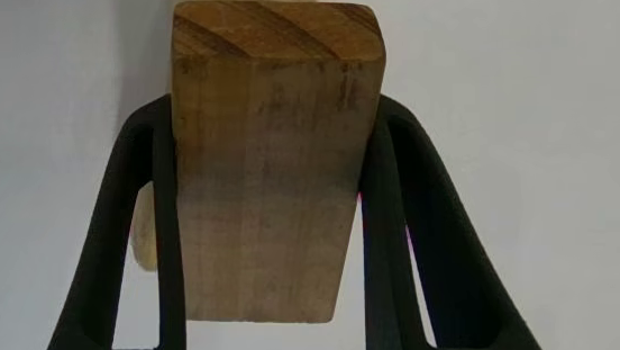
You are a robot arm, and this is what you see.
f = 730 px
[INFO] nearer the camera, pixel (55, 33) or pixel (491, 137): pixel (55, 33)
[INFO] depth at pixel (536, 175) (inches): 9.8
[INFO] farther object (pixel (535, 212) | pixel (64, 53)): pixel (535, 212)
[INFO] 3D distance between pixel (535, 212) and pixel (55, 33) (inches): 6.5
